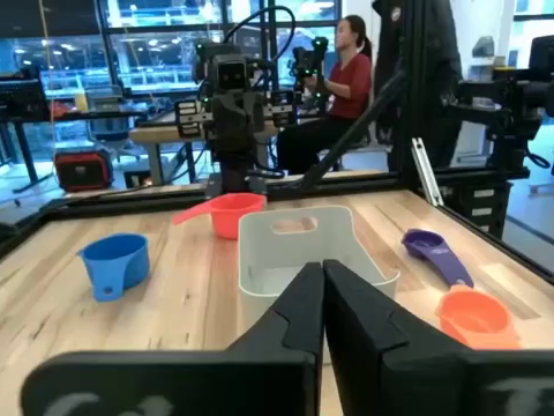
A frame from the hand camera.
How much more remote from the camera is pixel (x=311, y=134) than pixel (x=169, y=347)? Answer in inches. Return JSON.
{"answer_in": 81.0}

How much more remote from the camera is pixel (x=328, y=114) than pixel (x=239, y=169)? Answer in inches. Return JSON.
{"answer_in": 69.5}

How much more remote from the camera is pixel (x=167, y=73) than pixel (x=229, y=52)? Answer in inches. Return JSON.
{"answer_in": 128.4}

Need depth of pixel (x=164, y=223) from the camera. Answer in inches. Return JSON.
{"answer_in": 26.0}

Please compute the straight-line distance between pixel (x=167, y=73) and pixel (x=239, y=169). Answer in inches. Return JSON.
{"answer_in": 141.5}

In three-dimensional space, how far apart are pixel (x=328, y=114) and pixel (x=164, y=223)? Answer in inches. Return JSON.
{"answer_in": 79.5}

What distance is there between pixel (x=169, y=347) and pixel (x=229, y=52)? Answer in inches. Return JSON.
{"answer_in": 19.3}

